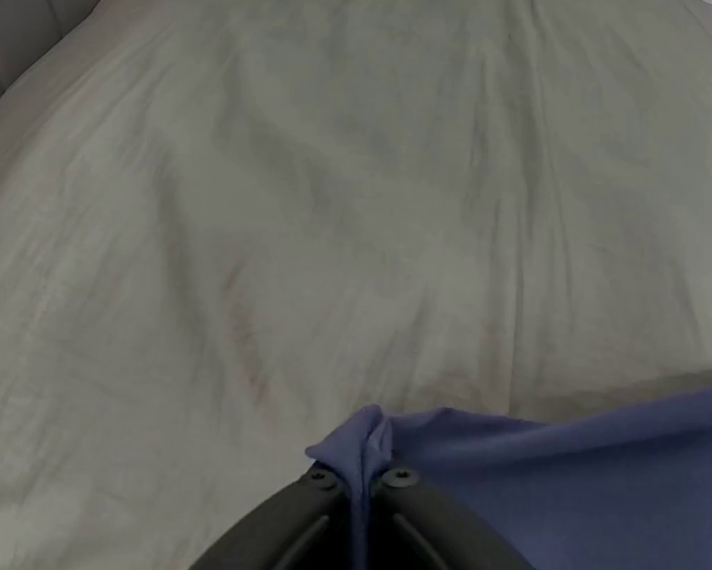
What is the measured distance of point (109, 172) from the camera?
8.48 inches

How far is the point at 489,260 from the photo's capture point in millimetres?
167

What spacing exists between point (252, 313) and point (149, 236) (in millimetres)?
77

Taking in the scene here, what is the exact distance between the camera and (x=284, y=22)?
0.980 feet

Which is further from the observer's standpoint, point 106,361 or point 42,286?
point 42,286

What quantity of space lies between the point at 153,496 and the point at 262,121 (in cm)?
20.4

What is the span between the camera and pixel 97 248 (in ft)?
0.61

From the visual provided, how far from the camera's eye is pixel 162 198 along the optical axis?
0.20m

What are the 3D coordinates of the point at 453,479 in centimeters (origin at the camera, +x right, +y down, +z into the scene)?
(3.5, 7.0, 12.9)

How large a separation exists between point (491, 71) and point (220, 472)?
280 mm

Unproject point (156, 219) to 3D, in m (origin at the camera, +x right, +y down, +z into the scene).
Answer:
(-0.104, -0.035, 0.191)

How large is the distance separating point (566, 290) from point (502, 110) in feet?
0.41

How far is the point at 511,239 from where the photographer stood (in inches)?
6.74

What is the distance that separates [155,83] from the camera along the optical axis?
0.27 meters

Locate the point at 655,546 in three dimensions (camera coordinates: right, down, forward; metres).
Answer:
(0.119, 0.104, 0.106)

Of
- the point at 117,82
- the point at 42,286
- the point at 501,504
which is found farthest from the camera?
the point at 117,82

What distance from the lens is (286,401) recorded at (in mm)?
142

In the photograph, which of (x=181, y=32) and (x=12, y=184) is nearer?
(x=12, y=184)

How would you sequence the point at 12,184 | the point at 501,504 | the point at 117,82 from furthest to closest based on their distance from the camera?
1. the point at 117,82
2. the point at 12,184
3. the point at 501,504

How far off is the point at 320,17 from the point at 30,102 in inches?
12.52

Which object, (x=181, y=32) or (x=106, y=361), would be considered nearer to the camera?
(x=106, y=361)

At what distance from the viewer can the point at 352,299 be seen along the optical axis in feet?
0.53

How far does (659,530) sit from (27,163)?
451mm
